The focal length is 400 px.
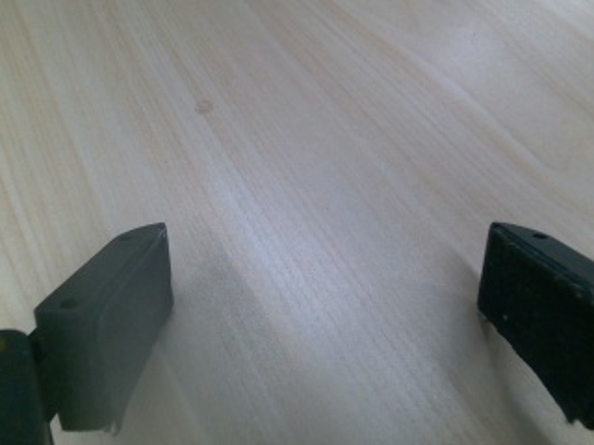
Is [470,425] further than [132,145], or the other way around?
[132,145]

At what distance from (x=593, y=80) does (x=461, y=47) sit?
47 mm

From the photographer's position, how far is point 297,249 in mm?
112

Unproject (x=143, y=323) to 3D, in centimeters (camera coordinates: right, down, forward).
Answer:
(-3.0, 2.0, 7.8)

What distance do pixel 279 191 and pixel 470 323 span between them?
0.063 metres

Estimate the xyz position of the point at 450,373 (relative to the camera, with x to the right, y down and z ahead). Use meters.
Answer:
(0.036, 0.036, 0.096)

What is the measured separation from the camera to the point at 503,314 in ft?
0.270

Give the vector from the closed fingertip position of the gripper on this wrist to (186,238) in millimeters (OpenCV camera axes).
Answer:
(-38, -2, 1)

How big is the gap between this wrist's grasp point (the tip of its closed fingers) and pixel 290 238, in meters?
0.009

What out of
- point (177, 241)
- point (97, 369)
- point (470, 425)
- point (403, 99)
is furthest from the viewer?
point (403, 99)

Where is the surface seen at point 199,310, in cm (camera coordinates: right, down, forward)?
(-2.5, 2.3, 10.3)

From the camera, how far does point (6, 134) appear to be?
0.434 feet

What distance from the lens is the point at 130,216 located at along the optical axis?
11.7cm

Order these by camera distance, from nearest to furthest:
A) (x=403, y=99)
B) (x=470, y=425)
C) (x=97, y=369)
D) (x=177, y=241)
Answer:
(x=97, y=369) < (x=470, y=425) < (x=177, y=241) < (x=403, y=99)

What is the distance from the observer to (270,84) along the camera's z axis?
142 mm

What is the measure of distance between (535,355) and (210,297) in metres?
0.073

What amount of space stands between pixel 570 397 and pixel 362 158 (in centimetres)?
8.1

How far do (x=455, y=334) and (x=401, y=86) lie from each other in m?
0.086

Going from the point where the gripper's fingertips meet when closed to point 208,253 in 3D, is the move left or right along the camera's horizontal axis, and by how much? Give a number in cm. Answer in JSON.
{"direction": "left", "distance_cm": 3.1}

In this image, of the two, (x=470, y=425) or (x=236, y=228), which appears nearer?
(x=470, y=425)

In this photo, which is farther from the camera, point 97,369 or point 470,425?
point 470,425

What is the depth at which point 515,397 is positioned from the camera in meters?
0.093

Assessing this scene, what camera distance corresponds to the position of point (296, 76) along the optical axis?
14.4 centimetres

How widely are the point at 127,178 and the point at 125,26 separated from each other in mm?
75

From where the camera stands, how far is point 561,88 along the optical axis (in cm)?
14.1

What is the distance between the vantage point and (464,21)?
159 mm

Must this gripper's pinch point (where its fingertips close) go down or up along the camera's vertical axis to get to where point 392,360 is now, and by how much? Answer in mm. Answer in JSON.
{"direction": "down", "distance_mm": 27}
